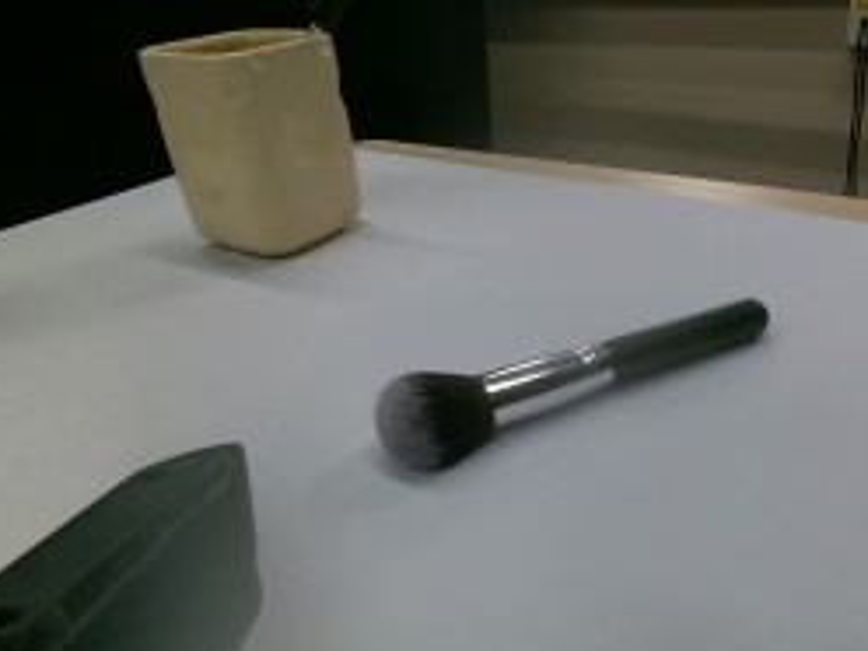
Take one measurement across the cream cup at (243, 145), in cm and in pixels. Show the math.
Real size ≈ 9.7 cm
Edge pixels: (173, 160), (348, 125)
Size in pixels = √((348 − 173)² + (160 − 125)²) = 178 px
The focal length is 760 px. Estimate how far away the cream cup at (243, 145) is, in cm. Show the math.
Depth = focal length × real size / size in pixels = 760 × 9.7 / 178 = 41.4 cm
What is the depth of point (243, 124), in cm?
38.7
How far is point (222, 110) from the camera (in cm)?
38.2
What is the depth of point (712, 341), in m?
0.303
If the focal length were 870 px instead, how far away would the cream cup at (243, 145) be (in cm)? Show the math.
Depth = focal length × real size / size in pixels = 870 × 9.7 / 178 = 47.4 cm
